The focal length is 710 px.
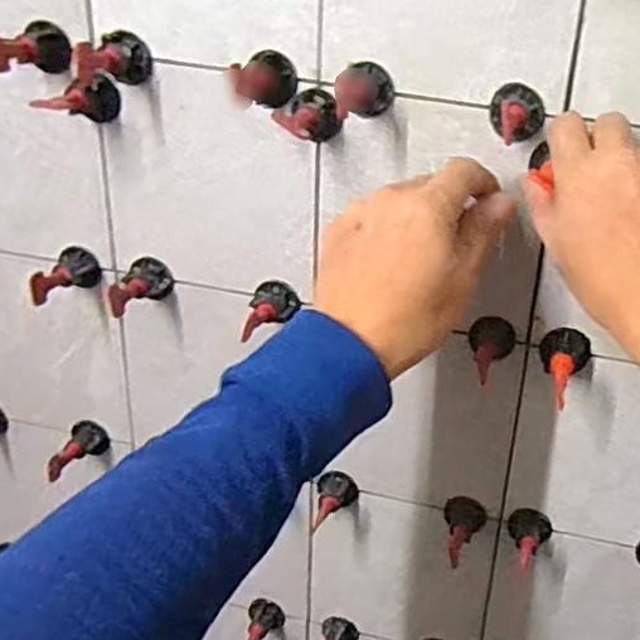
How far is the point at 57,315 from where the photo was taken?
23.16 inches

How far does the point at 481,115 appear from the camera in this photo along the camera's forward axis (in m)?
0.408

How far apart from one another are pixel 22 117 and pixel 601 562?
1.691 feet

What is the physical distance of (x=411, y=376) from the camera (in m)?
0.502

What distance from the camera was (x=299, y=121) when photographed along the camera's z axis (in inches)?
16.82

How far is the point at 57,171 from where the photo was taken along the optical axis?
1.759 feet

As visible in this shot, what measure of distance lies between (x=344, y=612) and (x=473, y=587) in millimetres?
119

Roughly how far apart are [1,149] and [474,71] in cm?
33.7

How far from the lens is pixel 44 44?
0.488 metres

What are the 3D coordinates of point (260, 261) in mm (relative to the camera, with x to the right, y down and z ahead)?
(-36, -41, 509)

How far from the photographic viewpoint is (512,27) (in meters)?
0.385

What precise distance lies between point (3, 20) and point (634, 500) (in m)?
0.531

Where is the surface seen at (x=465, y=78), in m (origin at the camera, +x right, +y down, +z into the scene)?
(0.087, -0.142, 0.405)

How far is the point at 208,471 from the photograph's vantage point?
0.314 meters

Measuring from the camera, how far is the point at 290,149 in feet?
1.522

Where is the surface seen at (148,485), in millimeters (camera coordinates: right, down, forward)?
(-66, 68, 315)

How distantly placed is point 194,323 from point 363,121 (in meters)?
0.202

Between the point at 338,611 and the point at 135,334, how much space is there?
284mm
